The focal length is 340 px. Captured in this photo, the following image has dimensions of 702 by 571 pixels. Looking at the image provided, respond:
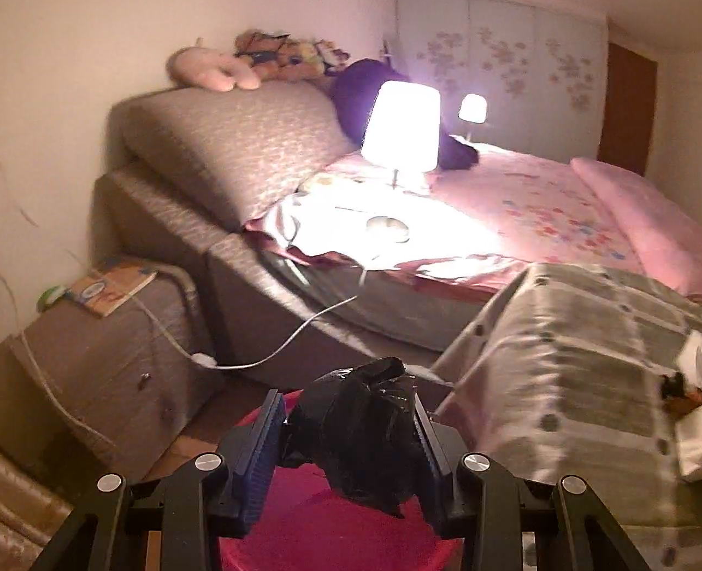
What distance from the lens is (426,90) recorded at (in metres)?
0.618

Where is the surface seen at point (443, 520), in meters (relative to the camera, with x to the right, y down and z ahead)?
(0.021, 0.050, 0.058)

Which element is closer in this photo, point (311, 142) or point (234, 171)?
point (234, 171)

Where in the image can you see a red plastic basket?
(333, 561)

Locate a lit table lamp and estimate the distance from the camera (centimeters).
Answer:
(402,123), 63.9 centimeters

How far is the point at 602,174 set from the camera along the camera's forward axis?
1295mm

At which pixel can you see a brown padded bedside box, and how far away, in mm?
(104,358), 548 mm

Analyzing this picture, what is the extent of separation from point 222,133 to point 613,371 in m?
0.960

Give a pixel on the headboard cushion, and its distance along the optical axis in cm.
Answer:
(229, 139), 82.3 cm

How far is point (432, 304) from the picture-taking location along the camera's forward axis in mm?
696

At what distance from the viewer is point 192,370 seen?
0.801 meters

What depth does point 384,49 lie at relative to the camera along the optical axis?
2.645m

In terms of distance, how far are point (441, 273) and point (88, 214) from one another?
0.958m

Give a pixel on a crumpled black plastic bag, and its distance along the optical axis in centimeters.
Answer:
(358, 435), 9.2 centimeters

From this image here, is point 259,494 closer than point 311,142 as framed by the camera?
Yes

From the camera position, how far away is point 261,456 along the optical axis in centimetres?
7.8

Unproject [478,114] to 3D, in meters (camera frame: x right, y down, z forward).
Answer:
(0.881, -1.195, 2.008)

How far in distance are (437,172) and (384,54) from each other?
2210 millimetres

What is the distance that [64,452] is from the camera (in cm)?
63.0

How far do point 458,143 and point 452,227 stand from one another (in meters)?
0.932

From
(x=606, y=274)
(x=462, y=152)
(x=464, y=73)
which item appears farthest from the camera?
(x=464, y=73)

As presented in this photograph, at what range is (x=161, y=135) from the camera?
0.726 meters
